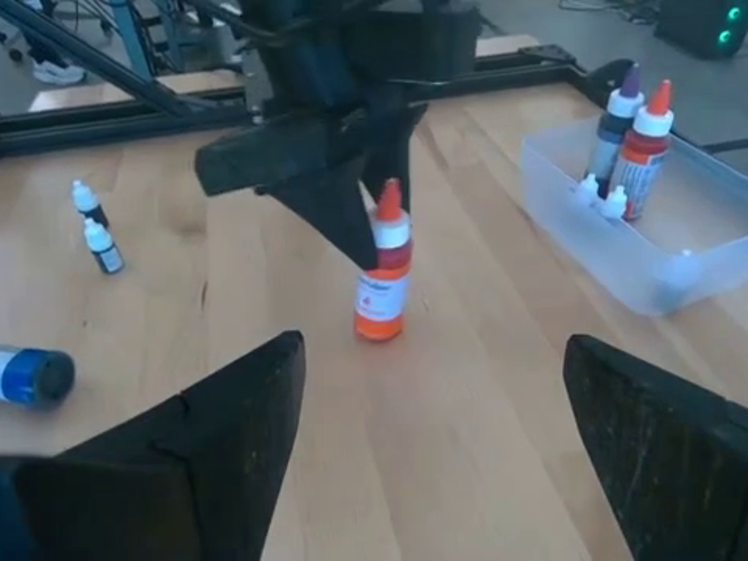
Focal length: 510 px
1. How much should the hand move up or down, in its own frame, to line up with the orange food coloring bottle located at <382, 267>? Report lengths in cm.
Move the gripper 5.3cm down.
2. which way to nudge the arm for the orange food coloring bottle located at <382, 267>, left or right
Easy: left.
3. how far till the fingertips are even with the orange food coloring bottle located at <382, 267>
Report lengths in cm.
21.1cm in the pointing direction.
